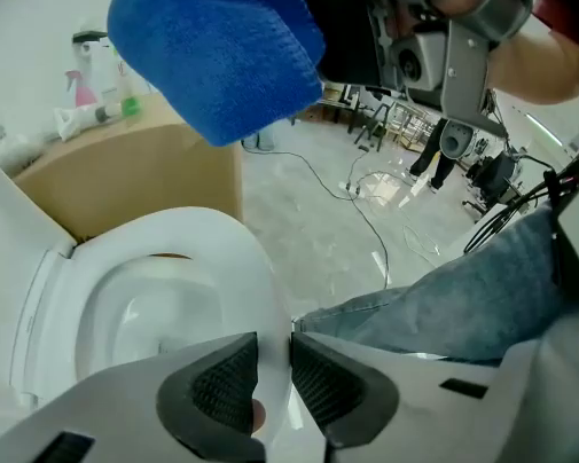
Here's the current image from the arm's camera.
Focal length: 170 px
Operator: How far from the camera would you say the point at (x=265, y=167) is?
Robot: 1292 millimetres
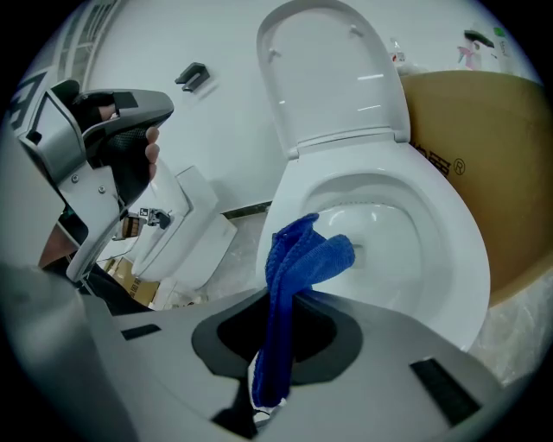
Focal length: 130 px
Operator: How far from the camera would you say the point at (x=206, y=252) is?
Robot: 841 millimetres
